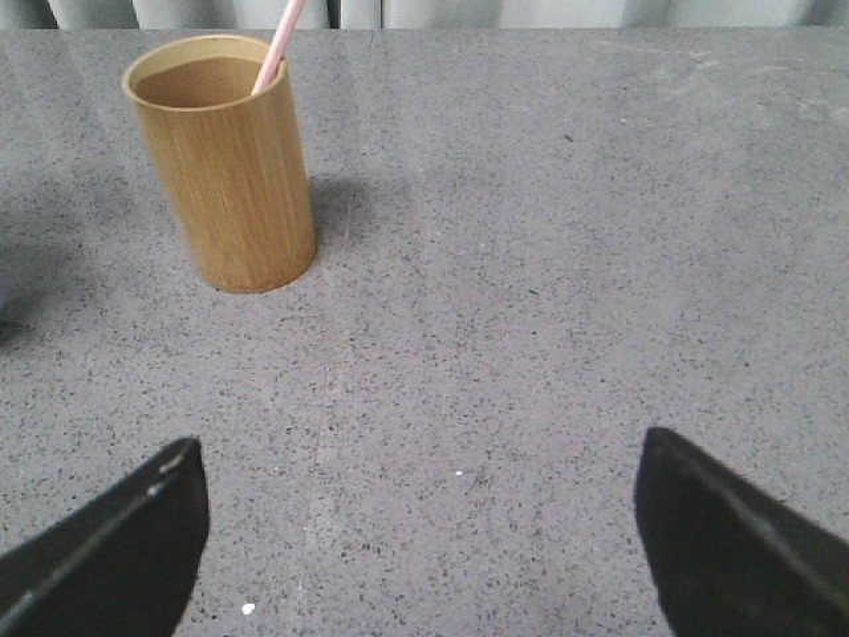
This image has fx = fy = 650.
**I'm curious how wide the bamboo cup at [232, 174] is. I need it in cm.**
Approx. 7.7cm

**Depth of the chopstick at [280, 40] from the viewer? I need it in cm.**
Approx. 33.6cm

**Longest visible extent of the bamboo cup at [232, 174]? I need it in cm.**
Approx. 14.5cm

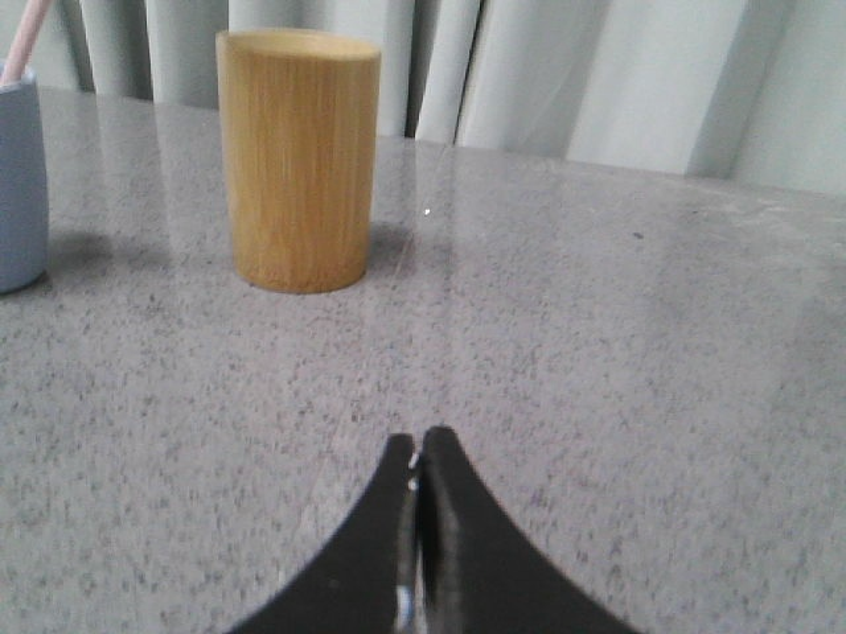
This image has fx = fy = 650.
**I'm curious how wide the bamboo cylinder at [298, 159] is. I need it in cm.**
Approx. 7.7cm

**Depth of the bamboo cylinder at [298, 159] from the viewer? I need it in cm.**
Approx. 32.2cm

**Longest visible extent of the bamboo cylinder at [298, 159]? I need it in cm.**
Approx. 14.6cm

